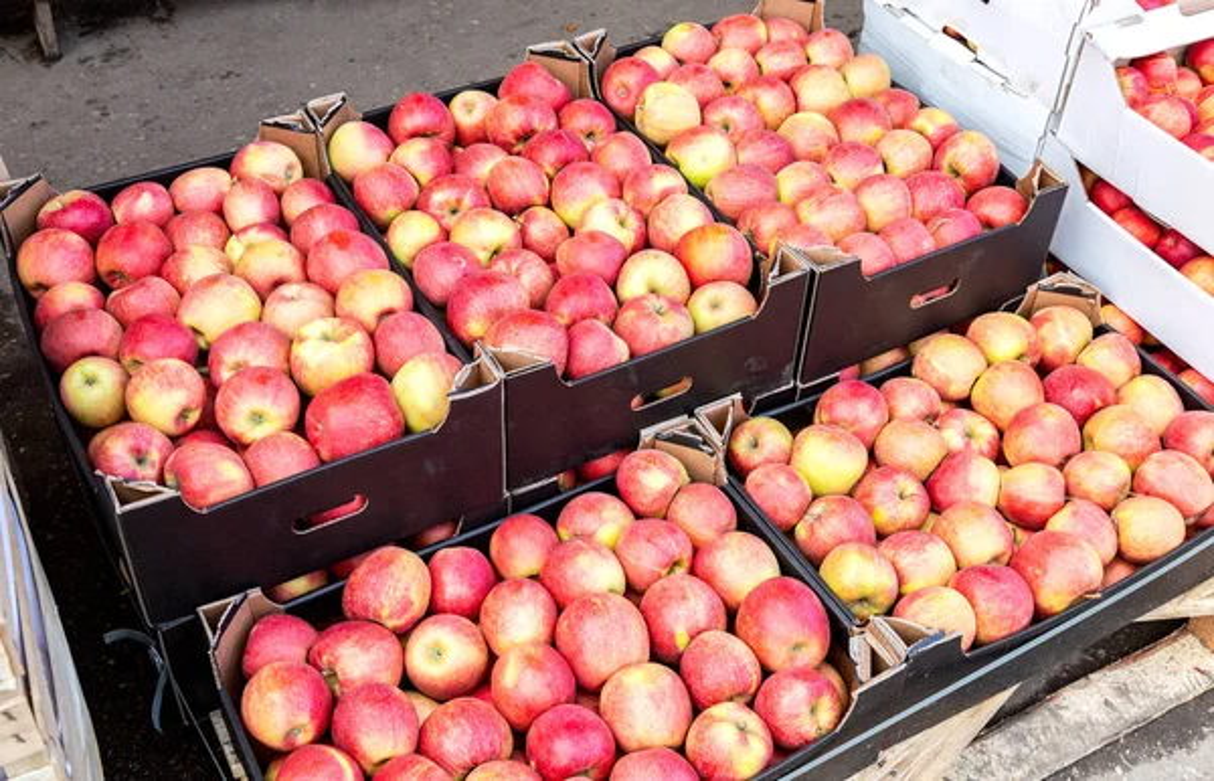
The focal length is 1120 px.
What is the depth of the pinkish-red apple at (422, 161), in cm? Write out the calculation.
Edges: (402, 167), (445, 144)
Actual size ≈ 10.4 cm
Apparent size = sqrt((445 - 402)^2 + (167 - 144)^2) = 49 px
Distance = focal length * actual size / apparent size = 1120 * 10.4 / 49 = 237.7 cm
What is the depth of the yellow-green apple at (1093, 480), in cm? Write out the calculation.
Edges: (1064, 480), (1132, 480)
Actual size ≈ 12.3 cm
Apparent size = 1132 - 1064 = 68 px
Distance = focal length * actual size / apparent size = 1120 * 12.3 / 68 = 202.6 cm
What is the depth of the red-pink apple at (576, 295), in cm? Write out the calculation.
Edges: (544, 306), (617, 306)
Actual size ≈ 13.5 cm
Apparent size = 617 - 544 = 73 px
Distance = focal length * actual size / apparent size = 1120 * 13.5 / 73 = 207.1 cm
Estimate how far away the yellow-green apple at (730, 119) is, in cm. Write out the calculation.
Edges: (712, 100), (762, 130)
Actual size ≈ 13.3 cm
Apparent size = sqrt((762 - 712)^2 + (130 - 100)^2) = 58 px
Distance = focal length * actual size / apparent size = 1120 * 13.3 / 58 = 256.8 cm
